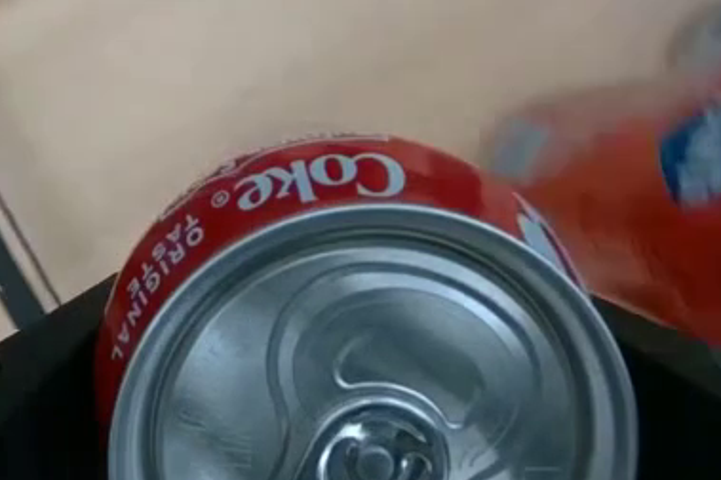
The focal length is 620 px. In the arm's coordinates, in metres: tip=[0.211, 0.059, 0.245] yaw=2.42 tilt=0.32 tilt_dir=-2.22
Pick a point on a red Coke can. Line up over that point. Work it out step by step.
Red Coke can: at (368, 357)
Spot straight below the gripper: (335, 293)
Error right in the picture ~ 0.002 m
Error up in the picture ~ 0.001 m
Picture right, in the arm's axes = (cos(yaw), sin(yaw)) = (cos(2.42), sin(2.42)) = (-0.751, 0.661)
Picture up, in the arm's axes = (-sin(yaw), cos(yaw)) = (-0.661, -0.751)
Move = error right * picture right + error up * picture up = 0.002 * (-0.751, 0.661) + 0.001 * (-0.661, -0.751) = (-0.002, 0.001) m
Target = tip + move = (0.211, 0.059) + (-0.002, 0.001) = (0.209, 0.060) m
Distance to move = sqrt((-0.002)**2 + 0.001**2) = 0.002 m
Already lined up (within 0.02 m)? 0.002 < 0.02, so yes
